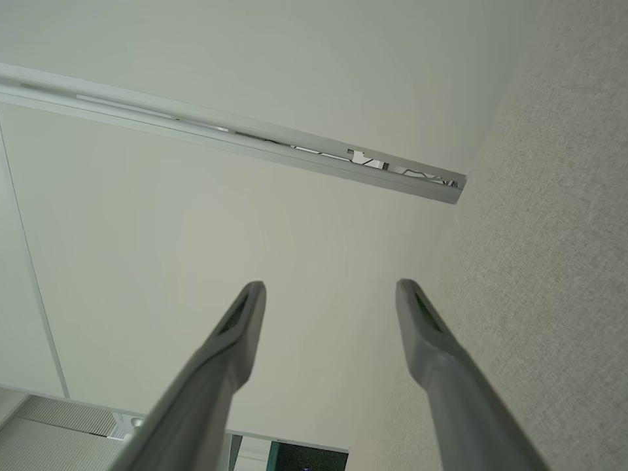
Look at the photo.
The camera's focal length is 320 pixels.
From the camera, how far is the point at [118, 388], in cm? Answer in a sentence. The camera sees the point at [118, 388] at a depth of 95.2 centimeters.
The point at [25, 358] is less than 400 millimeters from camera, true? no
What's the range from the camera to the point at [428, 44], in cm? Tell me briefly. The point at [428, 44] sits 58.4 centimeters from the camera.
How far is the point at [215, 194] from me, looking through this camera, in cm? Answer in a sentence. The range from the camera to the point at [215, 194] is 72.0 centimeters.
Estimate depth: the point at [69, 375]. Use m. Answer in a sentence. The distance from the camera to the point at [69, 375] is 0.943 meters.
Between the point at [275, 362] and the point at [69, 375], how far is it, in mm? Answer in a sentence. The segment joining the point at [69, 375] and the point at [275, 362] has a length of 625 millimeters.
